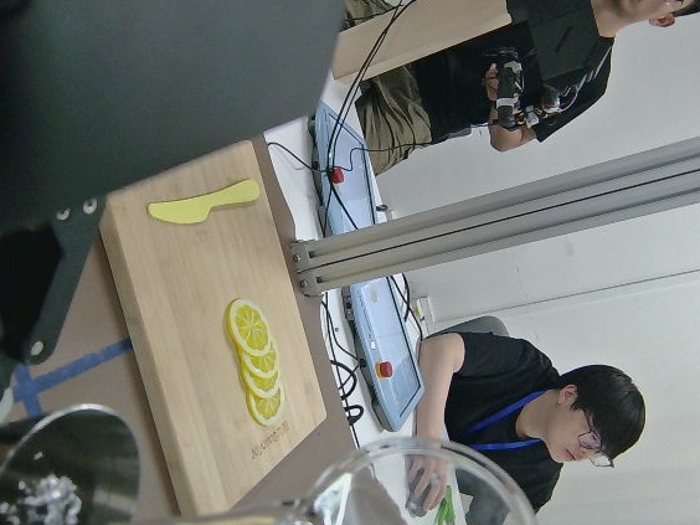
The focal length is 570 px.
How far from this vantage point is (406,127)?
5.238 ft

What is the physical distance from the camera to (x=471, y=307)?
2.633 metres

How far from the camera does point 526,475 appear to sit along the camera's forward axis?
1.483 meters

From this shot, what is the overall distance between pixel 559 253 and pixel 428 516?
2.451 m

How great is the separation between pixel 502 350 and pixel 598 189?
3.082 feet

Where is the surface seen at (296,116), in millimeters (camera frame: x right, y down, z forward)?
(-10, -27, 106)

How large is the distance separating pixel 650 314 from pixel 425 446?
8.237 feet

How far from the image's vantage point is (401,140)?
1597mm

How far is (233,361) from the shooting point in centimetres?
52.6

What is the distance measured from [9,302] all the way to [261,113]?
0.130m

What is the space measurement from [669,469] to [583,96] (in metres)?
1.795

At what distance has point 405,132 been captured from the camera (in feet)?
5.240

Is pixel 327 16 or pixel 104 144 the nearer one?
pixel 104 144

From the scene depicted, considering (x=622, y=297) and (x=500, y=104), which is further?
(x=622, y=297)

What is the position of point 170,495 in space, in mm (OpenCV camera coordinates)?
(-139, 181, 447)

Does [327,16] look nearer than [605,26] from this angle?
Yes

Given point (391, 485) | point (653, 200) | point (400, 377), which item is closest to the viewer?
point (391, 485)

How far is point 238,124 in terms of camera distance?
0.087 meters

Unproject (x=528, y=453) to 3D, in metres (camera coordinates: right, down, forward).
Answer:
(0.465, 0.500, 1.492)

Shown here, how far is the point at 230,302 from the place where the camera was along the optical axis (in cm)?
54.3

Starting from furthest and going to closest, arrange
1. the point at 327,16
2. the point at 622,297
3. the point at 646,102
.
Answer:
the point at 622,297
the point at 646,102
the point at 327,16

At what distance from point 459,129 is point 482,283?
1012mm

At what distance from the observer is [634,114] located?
222.6cm
